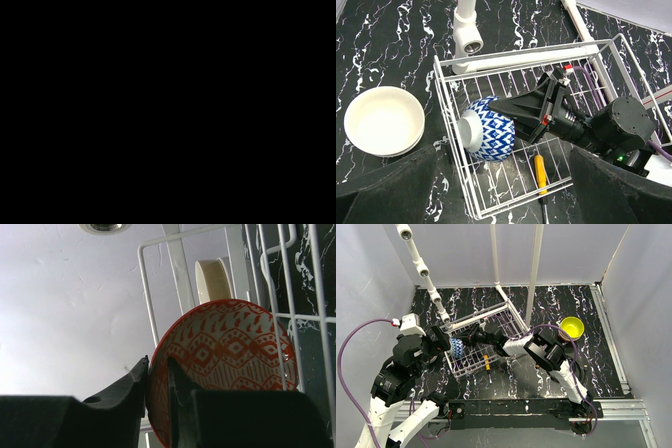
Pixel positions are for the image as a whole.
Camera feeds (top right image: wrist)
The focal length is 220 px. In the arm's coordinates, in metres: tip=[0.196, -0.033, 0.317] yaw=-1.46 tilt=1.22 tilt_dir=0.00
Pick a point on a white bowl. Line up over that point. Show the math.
White bowl: pixel (384, 119)
Spot straight below the gripper: (460, 182)
Error right in the image ≈ -0.143 m
Error up in the image ≈ 0.101 m
Image right, in the arm's axes = (cos(yaw), sin(yaw)) = (cos(-1.46), sin(-1.46)) = (0.111, -0.994)
Image up, in the arm's axes = (-sin(yaw), cos(yaw)) = (0.994, 0.111)
Move = error right × image right + error up × image up = -0.143 × (0.111, -0.994) + 0.101 × (0.994, 0.111) = (0.085, 0.153) m
Goal = tip + move = (0.196, -0.033) + (0.085, 0.153) = (0.281, 0.120) m
Distance to move = √(0.085² + 0.153²) = 0.175 m
Lined up to begin with (within 0.02 m)? 0.175 ≥ 0.02, so no
